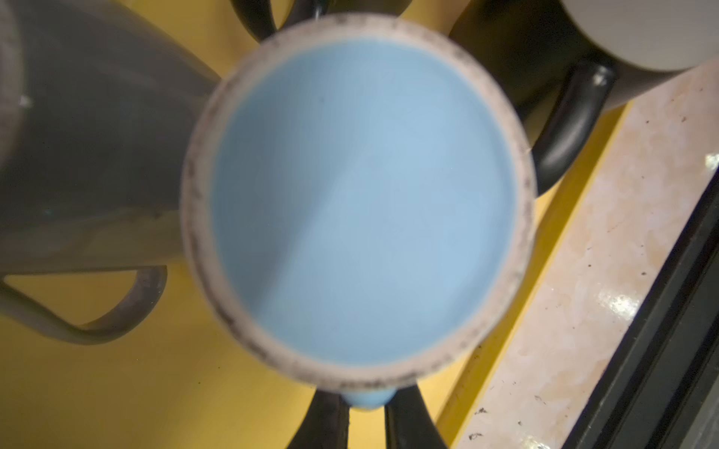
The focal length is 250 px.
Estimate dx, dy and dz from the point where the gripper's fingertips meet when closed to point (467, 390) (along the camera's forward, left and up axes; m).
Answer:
(0.047, -0.060, -0.043)

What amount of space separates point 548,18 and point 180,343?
0.211m

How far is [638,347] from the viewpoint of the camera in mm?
158

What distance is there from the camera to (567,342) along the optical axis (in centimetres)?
15.5

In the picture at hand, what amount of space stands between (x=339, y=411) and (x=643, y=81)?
0.438 ft

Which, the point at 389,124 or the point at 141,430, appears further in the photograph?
the point at 141,430

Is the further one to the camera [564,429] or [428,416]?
[564,429]

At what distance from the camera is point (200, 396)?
0.450ft

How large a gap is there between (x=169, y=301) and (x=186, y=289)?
0.43 inches

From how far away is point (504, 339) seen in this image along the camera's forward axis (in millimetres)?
140

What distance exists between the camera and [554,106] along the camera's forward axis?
0.296 ft

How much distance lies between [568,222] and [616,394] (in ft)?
0.364

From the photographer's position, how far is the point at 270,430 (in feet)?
0.459

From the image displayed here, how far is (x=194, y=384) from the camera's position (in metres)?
0.137

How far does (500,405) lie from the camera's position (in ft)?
0.499

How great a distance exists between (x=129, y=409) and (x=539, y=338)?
0.236 m

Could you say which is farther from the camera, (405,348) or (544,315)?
(544,315)

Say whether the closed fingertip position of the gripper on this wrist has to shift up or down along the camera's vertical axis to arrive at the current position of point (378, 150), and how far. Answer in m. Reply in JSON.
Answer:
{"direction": "up", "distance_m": 0.062}

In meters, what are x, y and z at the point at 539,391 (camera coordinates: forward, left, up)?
(0.154, -0.108, -0.102)

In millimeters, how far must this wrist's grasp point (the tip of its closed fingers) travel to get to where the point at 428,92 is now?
87

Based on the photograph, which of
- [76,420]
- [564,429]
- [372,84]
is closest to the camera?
[372,84]

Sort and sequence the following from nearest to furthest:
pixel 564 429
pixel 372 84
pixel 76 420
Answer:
1. pixel 372 84
2. pixel 76 420
3. pixel 564 429

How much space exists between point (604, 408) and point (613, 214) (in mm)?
113

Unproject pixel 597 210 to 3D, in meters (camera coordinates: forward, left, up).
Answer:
(0.156, -0.146, 0.003)

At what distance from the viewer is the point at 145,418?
0.443ft

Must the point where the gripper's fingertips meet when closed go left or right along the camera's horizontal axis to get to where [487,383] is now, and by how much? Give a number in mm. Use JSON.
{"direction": "right", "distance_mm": 68}

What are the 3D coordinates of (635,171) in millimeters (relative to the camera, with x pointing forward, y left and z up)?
(158, -172, 25)
